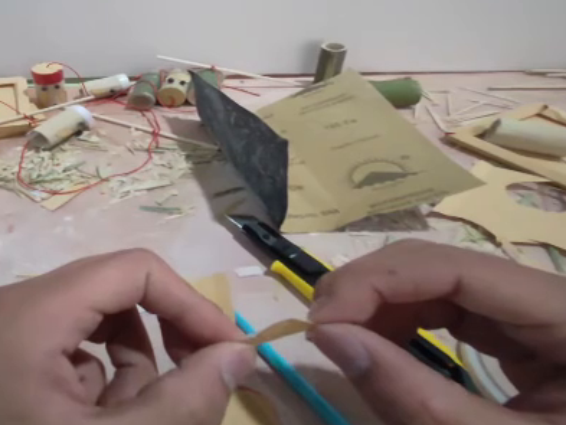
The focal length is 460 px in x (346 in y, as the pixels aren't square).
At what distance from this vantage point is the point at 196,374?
5.84 inches

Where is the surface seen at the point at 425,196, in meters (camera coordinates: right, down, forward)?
(0.086, -0.018, 0.355)

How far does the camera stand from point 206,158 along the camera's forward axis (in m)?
0.399

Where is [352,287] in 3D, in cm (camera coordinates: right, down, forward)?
(1.8, 2.8, 16.4)

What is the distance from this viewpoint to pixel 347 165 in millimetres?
392

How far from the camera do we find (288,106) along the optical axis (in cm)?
45.2

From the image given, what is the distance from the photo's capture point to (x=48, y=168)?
0.349m

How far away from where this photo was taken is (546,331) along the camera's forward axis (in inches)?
6.30

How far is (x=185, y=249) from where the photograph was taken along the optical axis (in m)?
0.315

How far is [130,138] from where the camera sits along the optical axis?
0.404 meters

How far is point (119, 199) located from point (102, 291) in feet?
0.705

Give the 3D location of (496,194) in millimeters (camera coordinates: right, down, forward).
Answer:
(145, -24, 415)

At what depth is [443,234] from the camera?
0.380m
